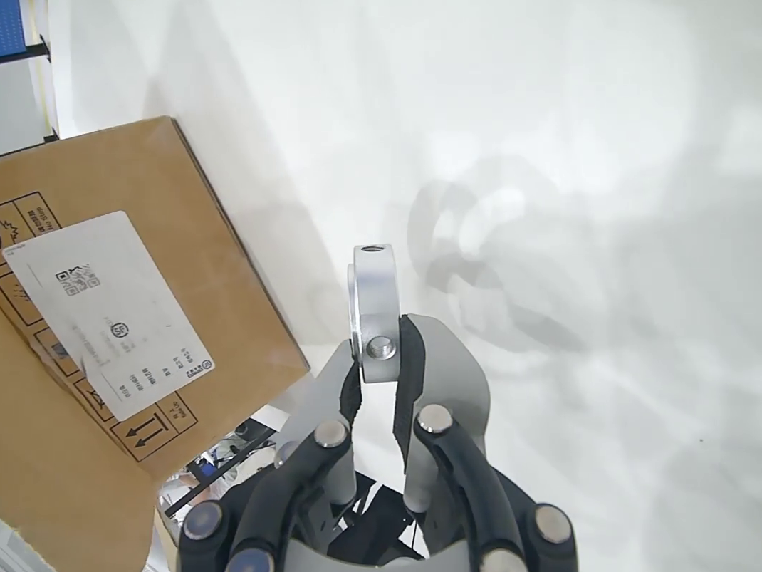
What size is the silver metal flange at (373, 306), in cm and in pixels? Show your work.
Actual size ≈ 4.6 cm
Edge pixels: (370, 245), (378, 382)
Size in the image = √((378 − 370)² + (382 − 245)²) = 137 px
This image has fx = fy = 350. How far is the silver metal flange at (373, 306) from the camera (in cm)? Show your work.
Depth = focal length × actual size ÷ size in the image = 350 × 4.6 ÷ 137 = 11.8 cm
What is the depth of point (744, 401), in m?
0.10
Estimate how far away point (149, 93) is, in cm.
26.9
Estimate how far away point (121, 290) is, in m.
0.23
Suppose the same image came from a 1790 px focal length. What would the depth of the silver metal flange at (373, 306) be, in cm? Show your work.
Depth = focal length × actual size ÷ size in the image = 1790 × 4.6 ÷ 137 = 60.1 cm
